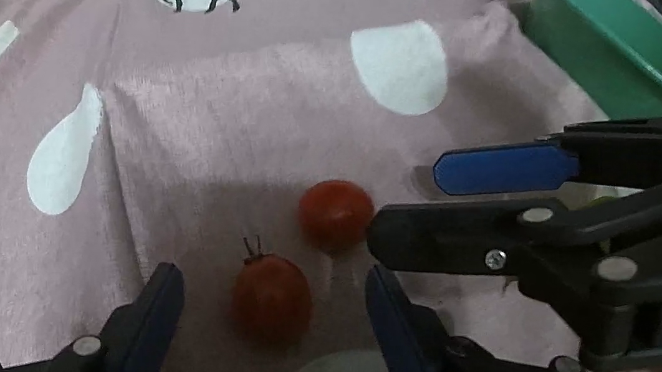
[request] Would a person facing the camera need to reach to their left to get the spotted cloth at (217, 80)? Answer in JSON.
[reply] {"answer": "no"}
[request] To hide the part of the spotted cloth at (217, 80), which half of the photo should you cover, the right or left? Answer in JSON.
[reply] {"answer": "left"}
